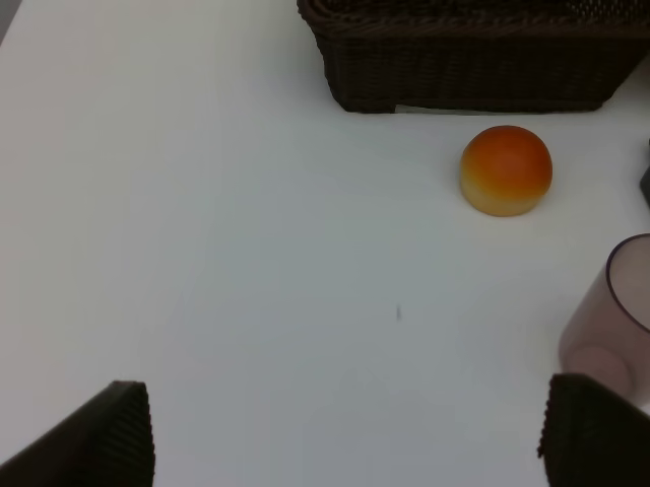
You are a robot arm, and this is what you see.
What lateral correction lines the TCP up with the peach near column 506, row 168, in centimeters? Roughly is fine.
right: 12 cm

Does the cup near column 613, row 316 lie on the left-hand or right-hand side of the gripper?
right

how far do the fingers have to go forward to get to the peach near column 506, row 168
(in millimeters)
324 mm

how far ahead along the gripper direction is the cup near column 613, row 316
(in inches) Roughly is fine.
7 in

